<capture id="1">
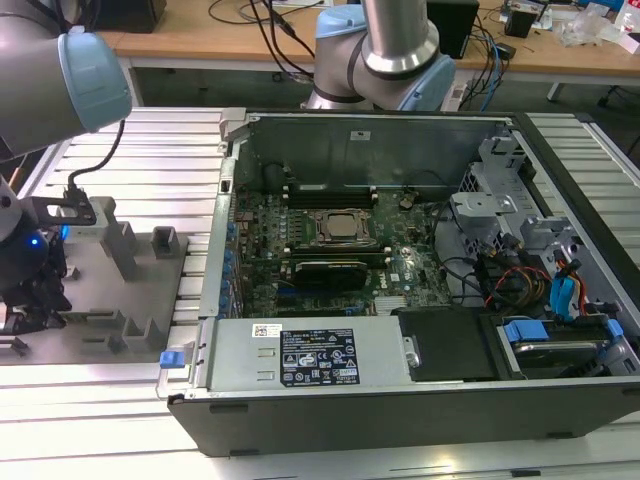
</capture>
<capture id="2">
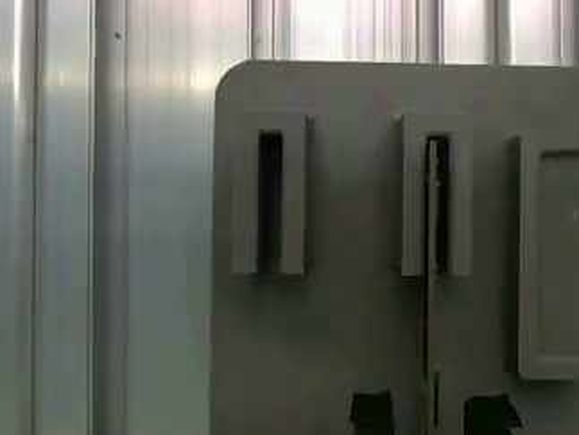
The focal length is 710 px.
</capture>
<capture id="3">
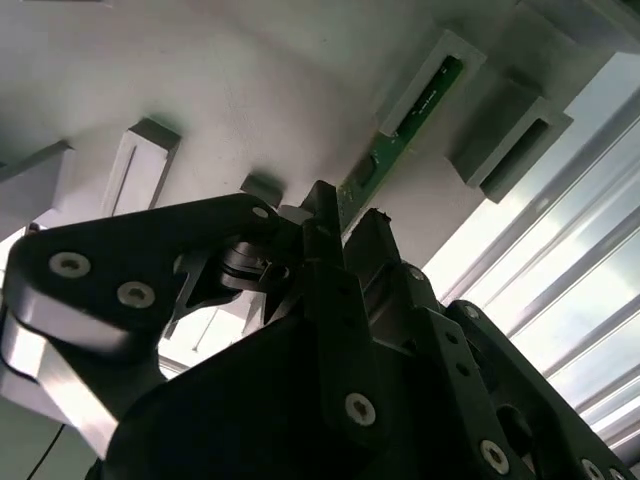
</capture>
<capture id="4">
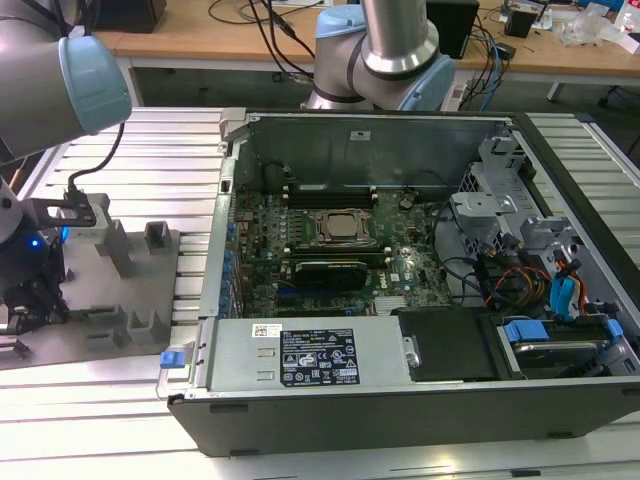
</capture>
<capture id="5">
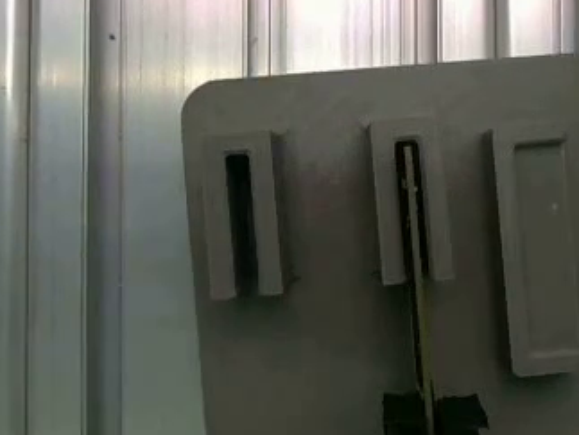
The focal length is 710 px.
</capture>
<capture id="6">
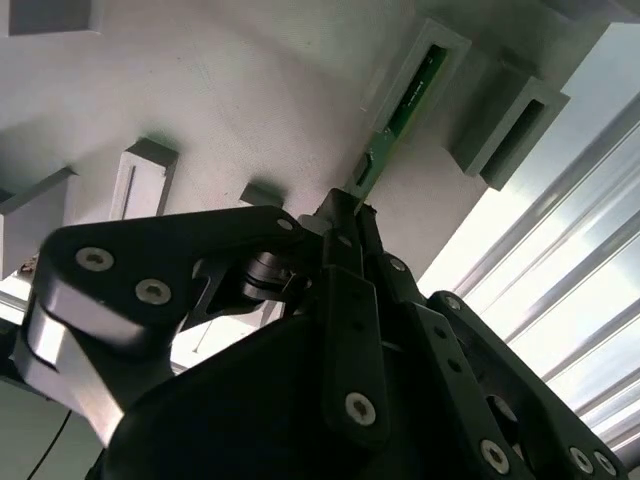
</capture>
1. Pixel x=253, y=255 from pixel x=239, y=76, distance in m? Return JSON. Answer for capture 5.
{"result_m": 0.047}
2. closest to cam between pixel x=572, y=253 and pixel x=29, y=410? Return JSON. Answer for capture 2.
{"result": "pixel x=572, y=253"}
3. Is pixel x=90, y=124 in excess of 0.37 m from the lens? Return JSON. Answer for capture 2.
{"result": false}
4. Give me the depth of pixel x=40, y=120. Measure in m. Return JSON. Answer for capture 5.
{"result_m": 0.187}
